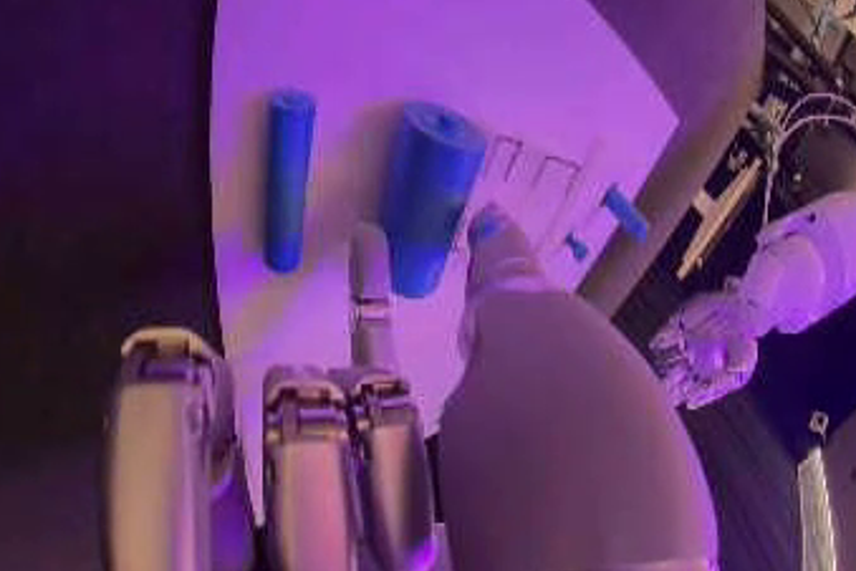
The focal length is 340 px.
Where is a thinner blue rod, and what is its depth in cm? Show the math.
Location: (286, 175)
Edges: (276, 270), (293, 92)
Span in pixels = sqrt((293 - 276)**2 + (270 - 92)**2) = 179 px
Actual span ~ 4.9 cm
Depth = focal length * actual span / span in pixels = 340 * 4.9 / 179 = 9.3 cm
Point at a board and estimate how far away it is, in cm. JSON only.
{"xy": [342, 8], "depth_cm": 8.3}
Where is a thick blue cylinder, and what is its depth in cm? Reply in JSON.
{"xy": [428, 195], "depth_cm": 11.7}
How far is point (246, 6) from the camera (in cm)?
6.7
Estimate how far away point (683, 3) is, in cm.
15.9
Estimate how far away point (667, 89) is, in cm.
22.2
